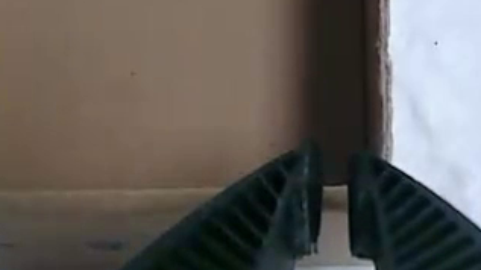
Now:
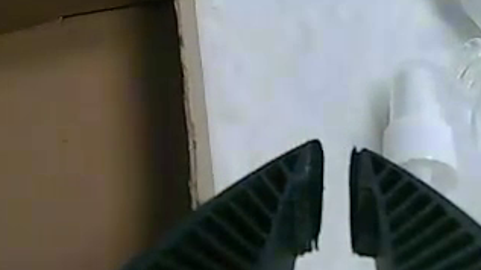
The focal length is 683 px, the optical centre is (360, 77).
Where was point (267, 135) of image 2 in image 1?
[432, 10]
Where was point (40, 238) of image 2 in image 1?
[193, 73]
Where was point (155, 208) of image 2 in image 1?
[308, 64]
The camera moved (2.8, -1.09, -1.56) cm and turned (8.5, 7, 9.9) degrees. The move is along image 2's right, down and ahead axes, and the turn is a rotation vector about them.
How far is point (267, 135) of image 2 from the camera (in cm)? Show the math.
Match in image 1: (432, 10)
Lens distortion: small
Corrected for the turn = (432, 10) rotated by (-8.5, -7, -9.9) degrees = (345, 107)
Shift in x = 345 − 267 = 78 px
Pixels from centre = 345 − 360 = -15 px
Depth = (focal length × move right − pixels from centre × move ahead) ÷ shift = (683 × 2.8 − (-15) × (-1.56)) ÷ 78 = (1912.4 − 23.4) ÷ 78 = 1889 ÷ 78 = 24.2 cm
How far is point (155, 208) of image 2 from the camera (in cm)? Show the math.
Match in image 1: (308, 64)
Lens distortion: small
Corrected for the turn = (308, 64) rotated by (-8.5, -7, -9.9) degrees = (230, 183)
Shift in x = 230 − 155 = 75 px
Pixels from centre = 230 − 360 = -130 px
Depth = (focal length × move right − pixels from centre × move ahead) ÷ shift = (683 × 2.8 − (-130) × (-1.56)) ÷ 75 = (1912.4 − 202.8) ÷ 75 = 1709.6 ÷ 75 = 22.8 cm
